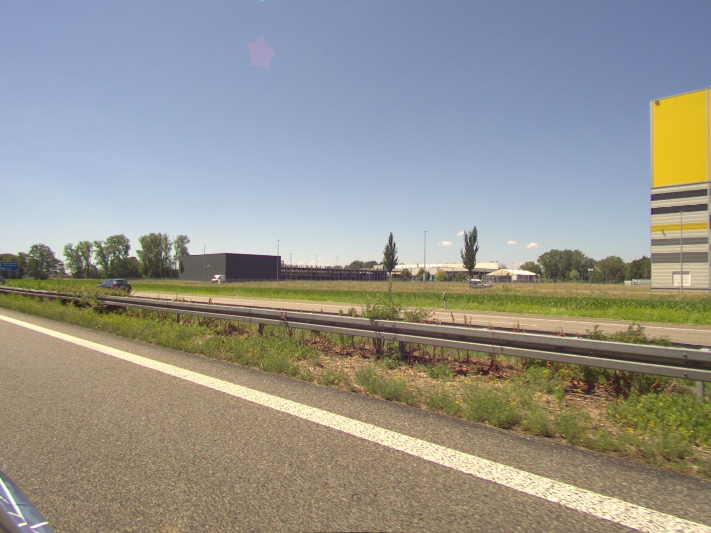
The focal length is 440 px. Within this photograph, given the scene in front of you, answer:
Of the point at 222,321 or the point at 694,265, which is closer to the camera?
the point at 222,321

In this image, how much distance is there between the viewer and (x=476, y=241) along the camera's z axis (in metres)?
66.5

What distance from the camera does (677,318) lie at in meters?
21.1

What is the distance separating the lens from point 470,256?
65928 mm

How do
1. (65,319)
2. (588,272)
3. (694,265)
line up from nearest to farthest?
(65,319) < (588,272) < (694,265)

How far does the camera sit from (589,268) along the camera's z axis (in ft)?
189

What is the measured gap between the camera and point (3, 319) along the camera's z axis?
14818 millimetres

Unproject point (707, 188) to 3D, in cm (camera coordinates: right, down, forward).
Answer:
(4896, -1049, 6167)

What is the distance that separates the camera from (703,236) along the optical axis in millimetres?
61858

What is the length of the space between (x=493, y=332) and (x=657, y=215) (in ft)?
242

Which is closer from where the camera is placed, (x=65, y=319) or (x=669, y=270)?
(x=65, y=319)

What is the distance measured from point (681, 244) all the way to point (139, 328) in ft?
243

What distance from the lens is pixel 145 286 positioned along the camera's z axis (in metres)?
36.8

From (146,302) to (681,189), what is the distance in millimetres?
74103

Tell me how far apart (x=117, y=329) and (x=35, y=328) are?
2.68 m

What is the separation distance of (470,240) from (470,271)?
4544mm

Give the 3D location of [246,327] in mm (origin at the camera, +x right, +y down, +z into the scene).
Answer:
(-2989, 1626, 12164)

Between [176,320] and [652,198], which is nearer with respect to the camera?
[176,320]

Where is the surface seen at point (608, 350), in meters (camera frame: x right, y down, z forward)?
(2.87, 0.92, 5.04)

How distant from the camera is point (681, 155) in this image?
63.9 metres

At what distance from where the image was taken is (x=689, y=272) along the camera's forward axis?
206ft

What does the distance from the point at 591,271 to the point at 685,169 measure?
22.6m

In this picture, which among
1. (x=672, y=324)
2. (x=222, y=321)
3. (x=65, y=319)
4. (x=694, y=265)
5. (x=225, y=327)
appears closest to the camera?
(x=225, y=327)
